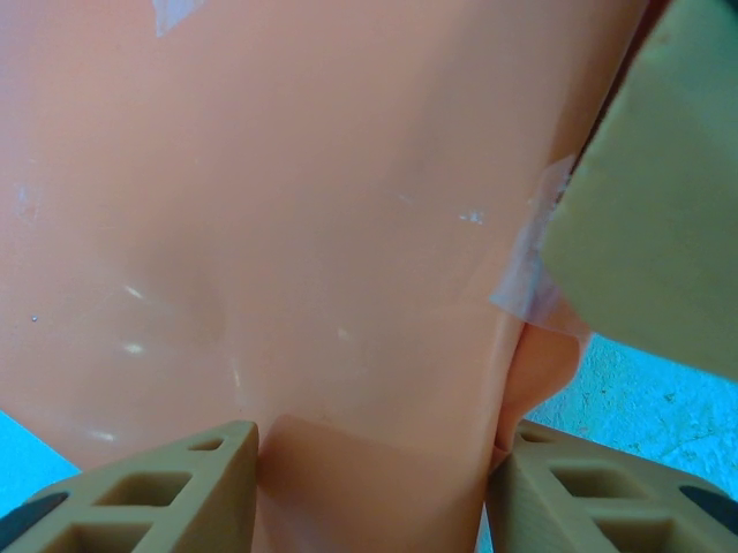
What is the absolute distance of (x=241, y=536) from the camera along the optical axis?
0.08 m

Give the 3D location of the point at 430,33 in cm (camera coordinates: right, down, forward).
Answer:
(1.3, -4.7, 8.7)

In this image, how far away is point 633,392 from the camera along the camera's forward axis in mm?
127

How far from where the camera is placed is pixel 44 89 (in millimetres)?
136

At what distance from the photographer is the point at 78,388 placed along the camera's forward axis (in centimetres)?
11.8

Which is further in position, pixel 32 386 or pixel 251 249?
pixel 32 386

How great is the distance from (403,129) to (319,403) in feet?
0.18

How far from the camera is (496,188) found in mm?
78

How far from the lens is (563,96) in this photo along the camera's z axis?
0.08m

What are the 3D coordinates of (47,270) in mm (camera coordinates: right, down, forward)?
(-91, -1, 128)

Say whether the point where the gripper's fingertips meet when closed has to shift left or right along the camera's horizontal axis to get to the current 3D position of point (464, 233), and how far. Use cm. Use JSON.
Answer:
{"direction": "right", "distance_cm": 1.7}

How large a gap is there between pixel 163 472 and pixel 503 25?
0.10 metres

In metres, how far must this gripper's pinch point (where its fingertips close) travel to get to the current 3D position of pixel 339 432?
0.01

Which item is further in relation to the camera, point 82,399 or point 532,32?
point 82,399

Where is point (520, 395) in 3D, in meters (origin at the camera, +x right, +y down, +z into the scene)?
(0.026, 0.020, 0.074)

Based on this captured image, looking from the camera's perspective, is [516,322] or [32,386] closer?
[516,322]

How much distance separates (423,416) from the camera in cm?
7.8

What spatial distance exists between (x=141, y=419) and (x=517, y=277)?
9.3 cm

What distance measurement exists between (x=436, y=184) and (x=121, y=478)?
0.07m

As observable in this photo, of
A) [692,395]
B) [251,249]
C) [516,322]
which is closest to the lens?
[516,322]

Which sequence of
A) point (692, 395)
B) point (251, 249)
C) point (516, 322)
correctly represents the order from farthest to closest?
point (692, 395) → point (251, 249) → point (516, 322)

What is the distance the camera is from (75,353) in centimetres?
12.0

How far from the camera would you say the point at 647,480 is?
0.06 metres

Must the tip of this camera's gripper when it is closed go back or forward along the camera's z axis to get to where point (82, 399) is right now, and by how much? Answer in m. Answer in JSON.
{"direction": "forward", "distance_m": 0.024}

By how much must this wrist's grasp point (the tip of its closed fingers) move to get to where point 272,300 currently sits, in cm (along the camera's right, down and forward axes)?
(-2.0, -2.9, 0.1)

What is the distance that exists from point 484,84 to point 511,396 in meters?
0.06

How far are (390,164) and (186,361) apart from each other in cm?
6.5
